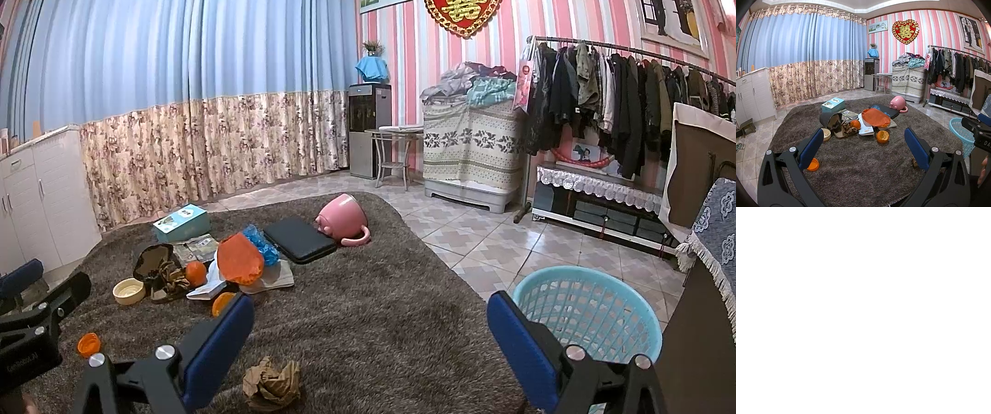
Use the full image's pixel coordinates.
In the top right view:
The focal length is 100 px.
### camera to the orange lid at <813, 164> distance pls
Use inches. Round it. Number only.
8

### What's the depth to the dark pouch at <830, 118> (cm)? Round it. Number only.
33

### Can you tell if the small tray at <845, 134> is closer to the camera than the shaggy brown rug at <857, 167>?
No

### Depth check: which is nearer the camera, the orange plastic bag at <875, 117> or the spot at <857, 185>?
spot at <857, 185>

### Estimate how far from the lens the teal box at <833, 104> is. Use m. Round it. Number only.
0.47

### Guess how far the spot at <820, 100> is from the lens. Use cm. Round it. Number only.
222

